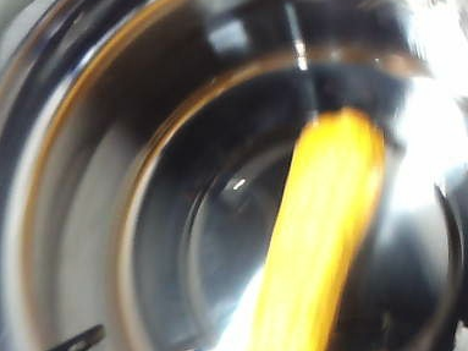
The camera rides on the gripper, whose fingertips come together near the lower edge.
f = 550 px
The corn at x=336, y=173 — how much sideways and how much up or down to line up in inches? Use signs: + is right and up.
[+0.9, +0.6]
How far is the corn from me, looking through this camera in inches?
8.8
